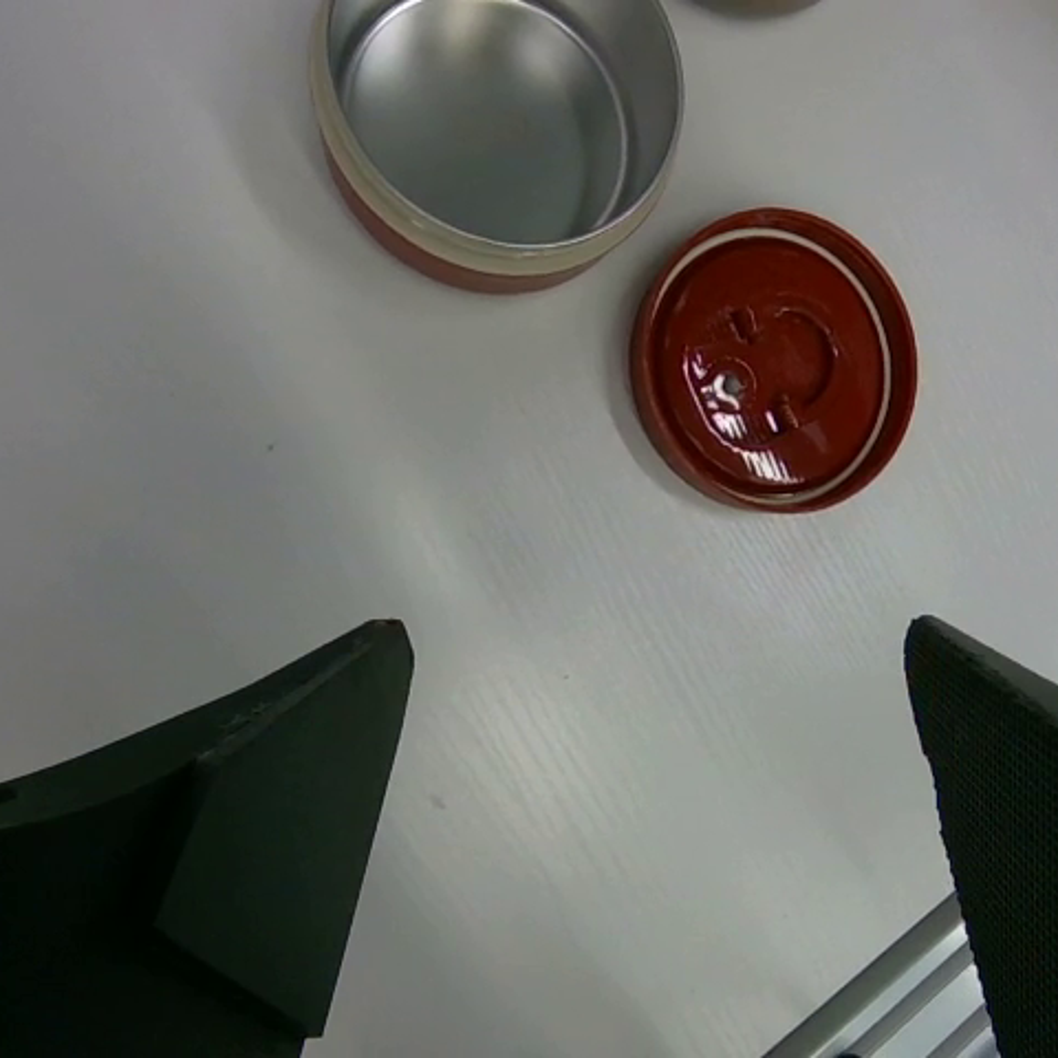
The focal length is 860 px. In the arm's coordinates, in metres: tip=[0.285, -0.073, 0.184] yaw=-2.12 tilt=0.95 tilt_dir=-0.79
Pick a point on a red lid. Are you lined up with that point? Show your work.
Red lid: pixel (772, 336)
Spot straight below the gripper: (511, 603)
Gap right in the picture: about 0.101 m
Gap up in the picture: about 0.103 m
Picture right, in the arm's axes = (cos(yaw), sin(yaw)) = (cos(-2.12), sin(-2.12)) = (-0.522, -0.853)
Picture up, in the arm's axes = (-sin(yaw), cos(yaw)) = (0.853, -0.522)
Move = gap right * picture right + gap up * picture up = 0.101 * (-0.522, -0.853) + 0.103 * (0.853, -0.522) = (0.035, -0.140) m
Target = tip + move = (0.285, -0.073) + (0.035, -0.140) = (0.320, -0.213) m
Length of the move = sqrt(0.035^2 + (-0.140)^2) = 0.144 m
Lined up (within 0.02 m)? 0.144 >= 0.02, so no
